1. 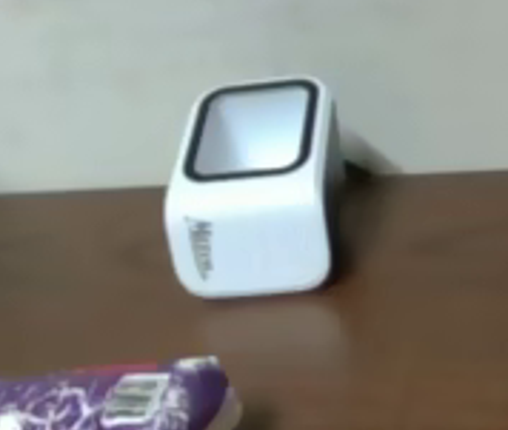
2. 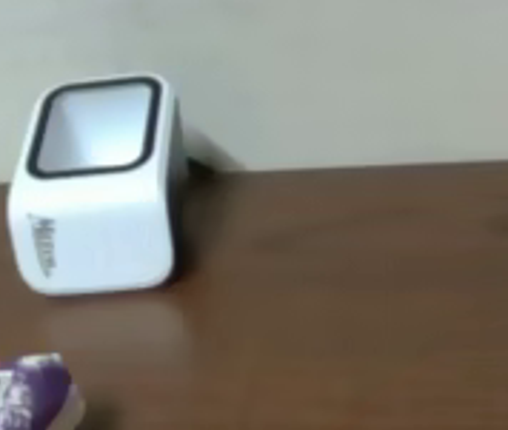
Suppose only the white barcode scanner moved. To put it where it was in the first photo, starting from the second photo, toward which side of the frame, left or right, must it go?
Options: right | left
right
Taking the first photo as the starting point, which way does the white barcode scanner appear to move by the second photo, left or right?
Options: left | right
left
